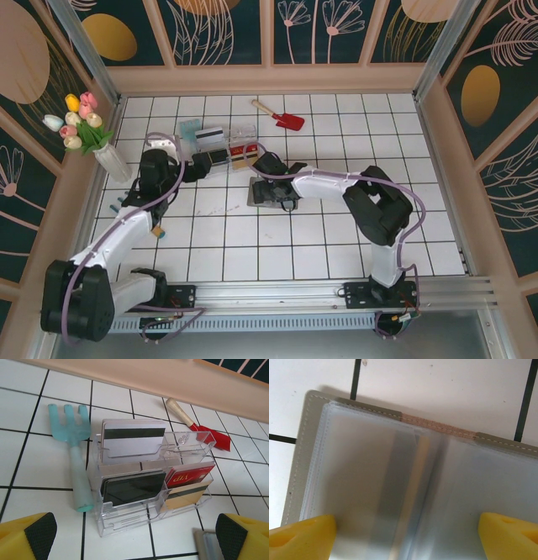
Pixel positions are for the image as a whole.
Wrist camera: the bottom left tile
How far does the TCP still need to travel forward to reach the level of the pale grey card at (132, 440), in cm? Around 13.1 cm.
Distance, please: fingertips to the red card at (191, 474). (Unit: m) Around 0.188 m.
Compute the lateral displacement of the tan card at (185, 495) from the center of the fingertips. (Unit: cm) Right 8.0 cm.
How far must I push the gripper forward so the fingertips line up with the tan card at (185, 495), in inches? Around 5.7 in.
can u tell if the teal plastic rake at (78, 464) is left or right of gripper Left.
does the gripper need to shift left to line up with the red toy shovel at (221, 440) No.
